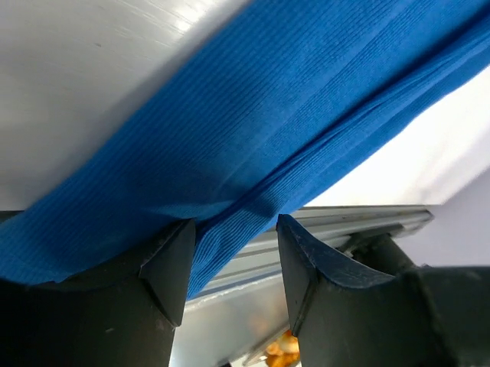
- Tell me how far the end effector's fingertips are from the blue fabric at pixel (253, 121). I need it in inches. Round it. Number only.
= 2
